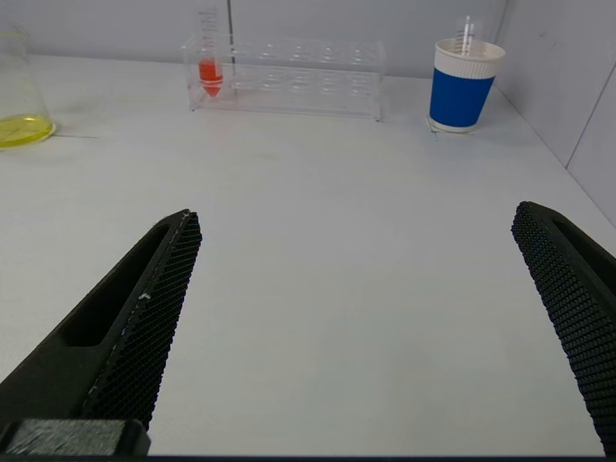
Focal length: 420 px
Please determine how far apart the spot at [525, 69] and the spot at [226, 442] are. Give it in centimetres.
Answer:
57.2 cm.
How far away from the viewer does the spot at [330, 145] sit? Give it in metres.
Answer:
0.458 m.
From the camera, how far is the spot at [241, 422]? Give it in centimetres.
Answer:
21.5 cm.
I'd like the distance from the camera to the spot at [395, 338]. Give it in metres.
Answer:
0.258 m.
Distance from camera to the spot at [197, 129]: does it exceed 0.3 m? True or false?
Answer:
True.
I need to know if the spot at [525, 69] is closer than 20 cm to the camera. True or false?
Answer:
False.
